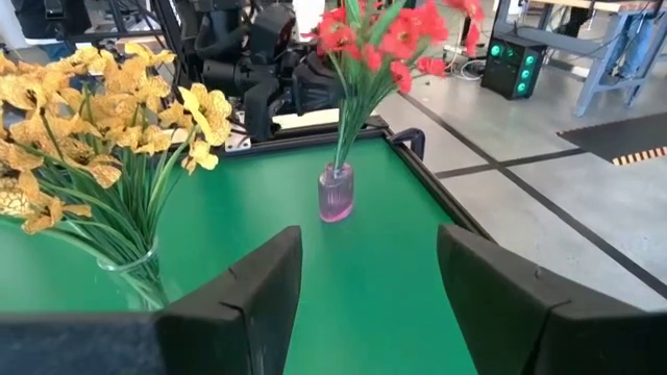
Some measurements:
How far is the small pink vase near column 336, row 195 away from point column 408, row 111? Measure in feet. Round it.

9 ft

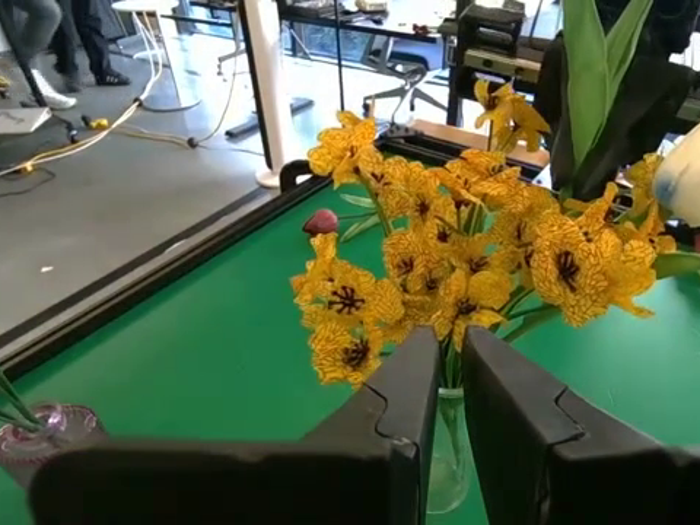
How far is the yellow-orange sprays near column 460, row 250 away from point column 115, row 209? Measure in feet. Round it.

8 ft

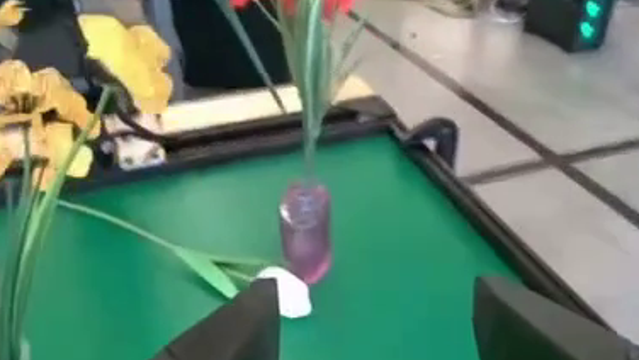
How far is point column 82, row 284 away from point column 345, row 136? Measure in feet. Round it.

1 ft

